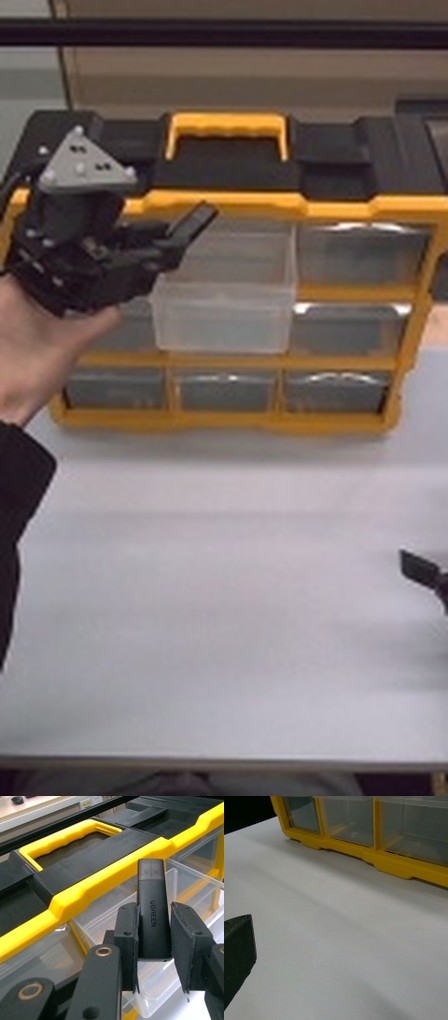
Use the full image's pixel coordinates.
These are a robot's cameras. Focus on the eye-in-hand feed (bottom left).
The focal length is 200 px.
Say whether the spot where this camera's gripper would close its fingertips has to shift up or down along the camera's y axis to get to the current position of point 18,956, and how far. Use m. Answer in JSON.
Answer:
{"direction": "down", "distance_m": 0.028}

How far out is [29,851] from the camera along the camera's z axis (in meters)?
0.253

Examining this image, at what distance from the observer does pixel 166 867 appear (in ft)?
0.711

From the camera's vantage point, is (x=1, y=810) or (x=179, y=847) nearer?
(x=179, y=847)

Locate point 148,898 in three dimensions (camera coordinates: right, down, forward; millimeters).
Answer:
(18, -5, 95)

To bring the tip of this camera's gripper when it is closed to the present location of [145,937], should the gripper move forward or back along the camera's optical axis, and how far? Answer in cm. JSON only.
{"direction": "back", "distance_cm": 2.2}

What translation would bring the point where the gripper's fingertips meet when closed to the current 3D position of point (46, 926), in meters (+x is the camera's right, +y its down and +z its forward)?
(-0.071, 0.006, 0.047)

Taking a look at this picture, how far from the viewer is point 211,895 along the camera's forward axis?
18.6cm

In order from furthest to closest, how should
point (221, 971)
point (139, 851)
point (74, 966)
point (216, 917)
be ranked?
1. point (74, 966)
2. point (139, 851)
3. point (216, 917)
4. point (221, 971)

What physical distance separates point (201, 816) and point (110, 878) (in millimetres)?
143

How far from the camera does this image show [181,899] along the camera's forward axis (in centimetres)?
22.6

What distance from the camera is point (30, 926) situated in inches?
6.30

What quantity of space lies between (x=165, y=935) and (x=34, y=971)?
0.143m

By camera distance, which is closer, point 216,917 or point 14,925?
point 216,917

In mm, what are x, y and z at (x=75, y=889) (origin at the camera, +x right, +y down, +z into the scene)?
(-29, -15, 168)

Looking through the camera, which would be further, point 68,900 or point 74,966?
point 74,966

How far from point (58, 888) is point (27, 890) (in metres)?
0.040

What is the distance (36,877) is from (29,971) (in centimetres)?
8.4

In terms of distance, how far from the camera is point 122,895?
0.203m

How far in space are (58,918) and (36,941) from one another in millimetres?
23

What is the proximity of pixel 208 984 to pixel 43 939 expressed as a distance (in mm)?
130

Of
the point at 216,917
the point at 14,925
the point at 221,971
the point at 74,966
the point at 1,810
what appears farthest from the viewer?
the point at 1,810

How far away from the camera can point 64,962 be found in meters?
0.207

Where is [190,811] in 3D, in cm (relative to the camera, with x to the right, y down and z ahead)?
(9.8, -12.1, 24.3)

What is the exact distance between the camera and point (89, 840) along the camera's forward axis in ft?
0.895

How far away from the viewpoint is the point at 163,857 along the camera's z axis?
0.203m

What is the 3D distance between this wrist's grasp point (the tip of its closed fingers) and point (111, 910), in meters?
0.074
